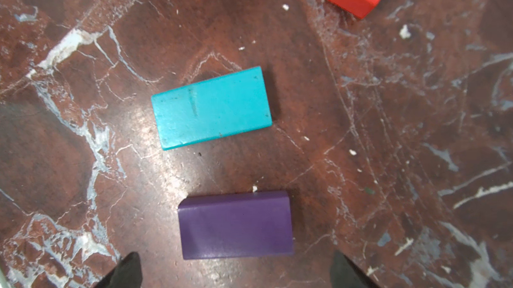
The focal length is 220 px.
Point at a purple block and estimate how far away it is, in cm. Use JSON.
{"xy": [234, 225], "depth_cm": 11.5}
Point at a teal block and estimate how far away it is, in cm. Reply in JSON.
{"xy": [212, 107], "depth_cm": 11.3}
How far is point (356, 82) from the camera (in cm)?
11.9
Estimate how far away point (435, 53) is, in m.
0.11
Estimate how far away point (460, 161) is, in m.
0.12
